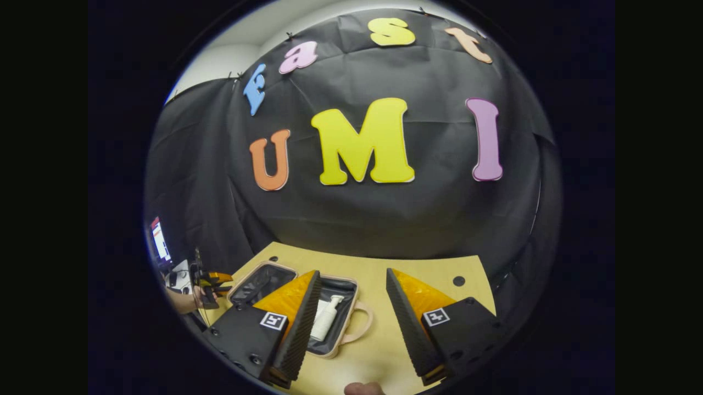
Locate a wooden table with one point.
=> (x=379, y=340)
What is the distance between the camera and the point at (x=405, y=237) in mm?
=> 707 mm
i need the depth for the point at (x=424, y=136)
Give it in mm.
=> 513 mm
